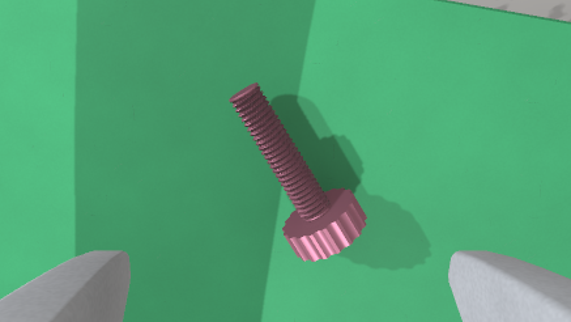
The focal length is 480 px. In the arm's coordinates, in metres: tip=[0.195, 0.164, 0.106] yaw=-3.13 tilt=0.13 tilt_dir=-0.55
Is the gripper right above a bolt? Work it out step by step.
Bolt: at (318, 212)
Going straight down, the gripper lands at: (292, 130)
Error right in the image: about 0.010 m
Error up in the image: about -0.023 m
Image right, in the arm's axes = (cos(yaw), sin(yaw)) = (cos(-3.13), sin(-3.13)) = (-1.000, -0.012)
Image up, in the arm's axes = (-sin(yaw), cos(yaw)) = (0.012, -1.000)
Move = error right * image right + error up * image up = 0.010 * (-1.000, -0.012) + (-0.023) * (0.012, -1.000) = (-0.010, 0.023) m
Target = tip + move = (0.195, 0.164) + (-0.010, 0.023) = (0.185, 0.187) m
Length of the move = sqrt((-0.010)^2 + 0.023^2) = 0.025 m
Lined up (within 0.02 m)? 0.025 >= 0.02, so no
